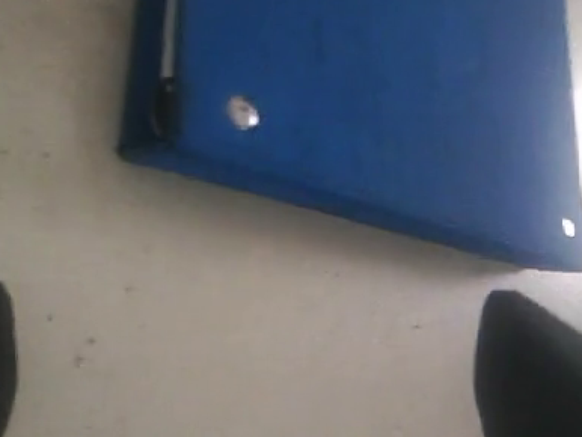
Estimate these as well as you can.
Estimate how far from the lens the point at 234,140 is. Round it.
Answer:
16 cm
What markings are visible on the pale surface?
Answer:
The pale surface is marked with scattered small dark specks.
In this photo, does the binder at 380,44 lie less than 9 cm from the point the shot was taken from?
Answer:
no
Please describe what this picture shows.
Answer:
The picture shows a blue object resembling a binder, with shiny metallic spots on it, lying on a pale surface, with dark gripper fingers visible at the left and right edges.
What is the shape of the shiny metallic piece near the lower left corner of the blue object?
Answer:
The shiny metallic piece is roundish.
